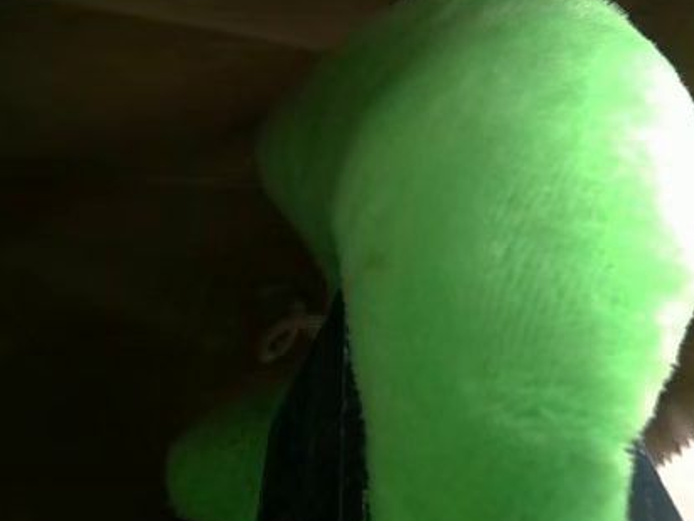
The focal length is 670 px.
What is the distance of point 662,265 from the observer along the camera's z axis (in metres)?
0.060

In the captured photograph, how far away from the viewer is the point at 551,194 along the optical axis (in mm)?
60

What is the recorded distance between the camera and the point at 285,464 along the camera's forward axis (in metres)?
0.071

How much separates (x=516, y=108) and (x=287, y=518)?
4.6cm

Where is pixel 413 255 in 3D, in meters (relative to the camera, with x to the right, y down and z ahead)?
(0.006, -0.001, 0.063)

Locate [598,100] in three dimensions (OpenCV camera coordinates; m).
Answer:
(0.024, -0.015, 0.061)

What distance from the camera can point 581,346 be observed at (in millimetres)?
57

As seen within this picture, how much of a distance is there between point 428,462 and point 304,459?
0.046ft

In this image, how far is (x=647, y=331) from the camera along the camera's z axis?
0.059 metres

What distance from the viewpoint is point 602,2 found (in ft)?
0.246

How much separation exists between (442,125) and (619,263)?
2.1 centimetres

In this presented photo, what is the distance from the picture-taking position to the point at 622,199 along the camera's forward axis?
0.060m

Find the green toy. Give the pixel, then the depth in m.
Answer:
(509, 307), 0.059 m

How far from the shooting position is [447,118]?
64 millimetres

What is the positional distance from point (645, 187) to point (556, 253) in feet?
0.036
